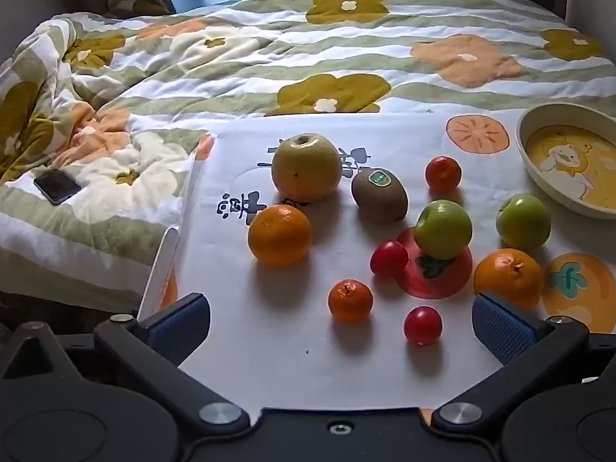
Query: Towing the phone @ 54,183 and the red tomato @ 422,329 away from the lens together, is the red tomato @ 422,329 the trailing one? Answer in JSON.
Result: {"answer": "yes"}
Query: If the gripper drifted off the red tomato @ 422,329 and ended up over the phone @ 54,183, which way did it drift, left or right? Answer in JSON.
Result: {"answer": "left"}
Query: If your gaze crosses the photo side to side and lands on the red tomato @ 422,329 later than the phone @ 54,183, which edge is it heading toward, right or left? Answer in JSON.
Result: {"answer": "right"}
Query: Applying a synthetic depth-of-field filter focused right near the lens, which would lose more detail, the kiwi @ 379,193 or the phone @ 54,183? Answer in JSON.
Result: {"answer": "the phone"}
